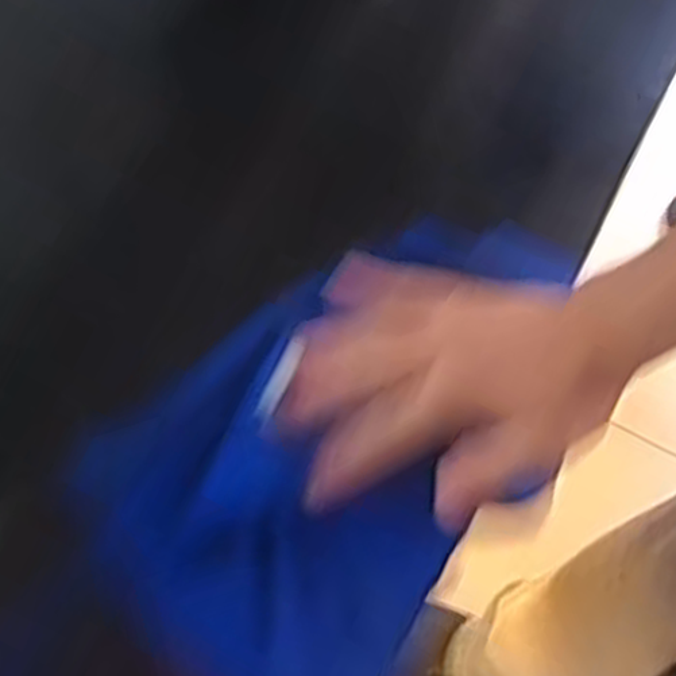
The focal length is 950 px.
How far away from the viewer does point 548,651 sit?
0.785 metres

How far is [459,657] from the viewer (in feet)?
4.048

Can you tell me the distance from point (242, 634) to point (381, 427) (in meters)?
0.110

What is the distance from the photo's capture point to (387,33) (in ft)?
3.792

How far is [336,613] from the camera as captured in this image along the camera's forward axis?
419 millimetres

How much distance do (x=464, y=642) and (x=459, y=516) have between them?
0.855m

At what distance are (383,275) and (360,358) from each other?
5.9 centimetres

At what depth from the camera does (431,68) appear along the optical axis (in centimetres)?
118.7

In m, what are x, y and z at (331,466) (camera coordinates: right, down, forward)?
(-0.005, 0.058, 0.448)

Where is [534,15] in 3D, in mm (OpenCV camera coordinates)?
(229, -384, 1140)

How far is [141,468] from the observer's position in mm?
440

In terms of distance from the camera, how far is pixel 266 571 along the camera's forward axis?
0.425m

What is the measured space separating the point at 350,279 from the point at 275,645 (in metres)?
0.186

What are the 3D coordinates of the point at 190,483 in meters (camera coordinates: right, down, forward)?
(-0.069, 0.066, 0.439)

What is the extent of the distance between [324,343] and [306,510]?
0.085 m

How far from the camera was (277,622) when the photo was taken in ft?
1.362

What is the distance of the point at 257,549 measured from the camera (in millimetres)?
428
